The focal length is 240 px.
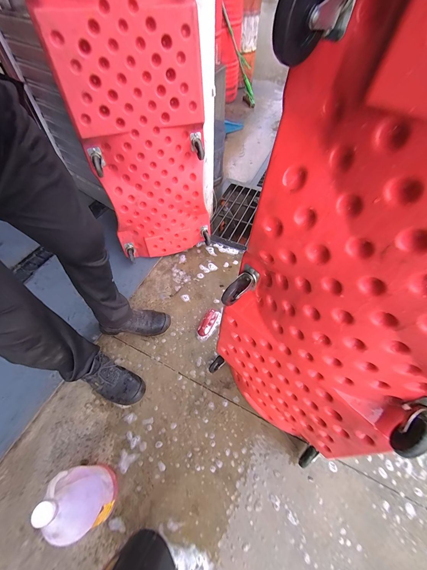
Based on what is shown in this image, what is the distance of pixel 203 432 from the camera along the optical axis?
82.6 centimetres

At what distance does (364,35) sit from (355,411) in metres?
0.57

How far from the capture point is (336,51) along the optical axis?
10.36 inches

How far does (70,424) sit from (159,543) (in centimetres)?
46.7

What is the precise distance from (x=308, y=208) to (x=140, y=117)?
809 mm

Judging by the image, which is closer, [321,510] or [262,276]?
[262,276]

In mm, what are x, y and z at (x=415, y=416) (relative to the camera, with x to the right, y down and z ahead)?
(344, 225, 407)

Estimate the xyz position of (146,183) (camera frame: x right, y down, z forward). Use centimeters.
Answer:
(-28.1, -42.6, 99.8)

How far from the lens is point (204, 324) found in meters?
1.01

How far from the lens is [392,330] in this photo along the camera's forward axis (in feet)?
1.08

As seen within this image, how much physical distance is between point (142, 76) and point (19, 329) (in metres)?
0.84

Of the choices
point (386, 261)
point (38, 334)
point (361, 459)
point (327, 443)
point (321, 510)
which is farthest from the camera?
point (361, 459)

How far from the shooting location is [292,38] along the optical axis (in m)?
0.23

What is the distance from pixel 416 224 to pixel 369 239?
46mm

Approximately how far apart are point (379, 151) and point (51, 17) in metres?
0.93

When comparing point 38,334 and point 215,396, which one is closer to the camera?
point 38,334

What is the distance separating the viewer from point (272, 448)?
2.627 feet

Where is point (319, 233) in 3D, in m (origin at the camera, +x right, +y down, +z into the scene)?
(0.146, -0.070, 0.326)

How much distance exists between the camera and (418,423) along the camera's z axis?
0.41 meters

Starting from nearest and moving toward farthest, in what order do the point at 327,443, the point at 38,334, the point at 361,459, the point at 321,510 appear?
1. the point at 38,334
2. the point at 327,443
3. the point at 321,510
4. the point at 361,459

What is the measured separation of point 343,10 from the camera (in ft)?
0.80

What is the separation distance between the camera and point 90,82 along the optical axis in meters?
0.75

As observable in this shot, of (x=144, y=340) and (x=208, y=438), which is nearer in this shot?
(x=208, y=438)
